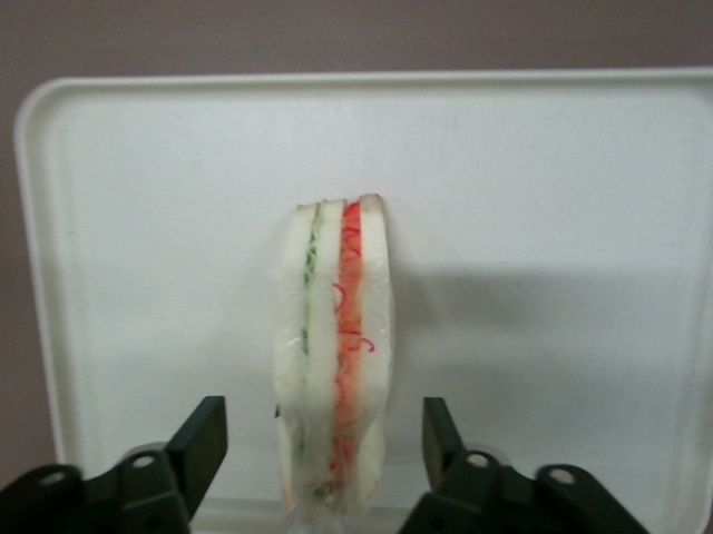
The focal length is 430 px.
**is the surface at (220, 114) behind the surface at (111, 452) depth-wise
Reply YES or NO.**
NO

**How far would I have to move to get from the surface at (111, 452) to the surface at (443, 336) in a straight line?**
218 millimeters

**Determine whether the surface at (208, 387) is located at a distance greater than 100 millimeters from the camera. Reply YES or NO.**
YES

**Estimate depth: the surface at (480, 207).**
229 millimeters

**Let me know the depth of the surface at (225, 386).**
256 millimeters

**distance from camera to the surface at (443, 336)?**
242 millimeters

